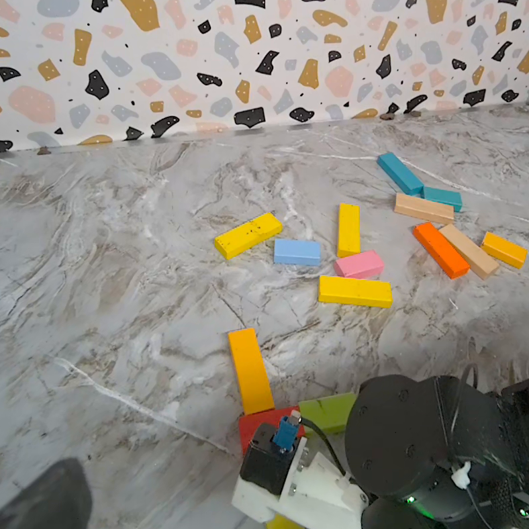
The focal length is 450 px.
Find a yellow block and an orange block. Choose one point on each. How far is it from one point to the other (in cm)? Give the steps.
Yellow block: at (262, 229), depth ≈ 60.9 cm
Orange block: at (427, 235), depth ≈ 63.8 cm
Offset in the image plane ≈ 23.1 cm
Depth offset = 63.8 - 60.9 = 2.9 cm
Straight-line distance = √(offset in the image plane² + depth offset²) = √(23.1² + 2.9²) = 23.3 cm
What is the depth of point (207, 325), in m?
0.515
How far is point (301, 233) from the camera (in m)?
0.632
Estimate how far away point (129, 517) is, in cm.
38.0
